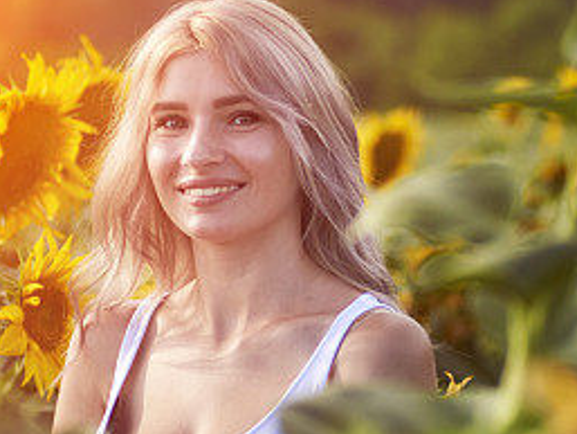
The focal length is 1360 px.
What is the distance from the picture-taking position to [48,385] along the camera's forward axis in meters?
1.40

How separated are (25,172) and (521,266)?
1060 mm

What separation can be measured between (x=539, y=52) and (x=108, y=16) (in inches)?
311

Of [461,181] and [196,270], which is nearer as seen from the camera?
[461,181]

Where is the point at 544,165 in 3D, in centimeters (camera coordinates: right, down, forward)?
(59, -12, 312)

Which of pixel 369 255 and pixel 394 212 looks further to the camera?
pixel 369 255

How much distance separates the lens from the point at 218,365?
5.82 feet

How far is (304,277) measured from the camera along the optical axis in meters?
1.83

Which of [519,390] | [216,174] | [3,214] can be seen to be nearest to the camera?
[519,390]

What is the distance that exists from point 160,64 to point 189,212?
0.21m

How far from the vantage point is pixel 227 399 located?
172 cm

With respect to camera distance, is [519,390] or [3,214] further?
[3,214]

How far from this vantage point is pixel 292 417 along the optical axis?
45cm

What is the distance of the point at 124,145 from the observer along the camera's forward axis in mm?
1869

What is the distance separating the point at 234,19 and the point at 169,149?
188mm

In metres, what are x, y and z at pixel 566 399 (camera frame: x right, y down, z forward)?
(0.07, 0.04, 0.33)

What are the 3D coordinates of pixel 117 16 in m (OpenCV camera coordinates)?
(-1.95, -2.28, 15.35)

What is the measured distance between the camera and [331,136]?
180cm

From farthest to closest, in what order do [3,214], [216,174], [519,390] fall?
[216,174], [3,214], [519,390]

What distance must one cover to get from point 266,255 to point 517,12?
2160 centimetres

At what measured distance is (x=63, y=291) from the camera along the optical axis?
4.59ft

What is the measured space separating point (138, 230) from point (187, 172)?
10.5 inches

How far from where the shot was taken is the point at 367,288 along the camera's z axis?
6.13 ft
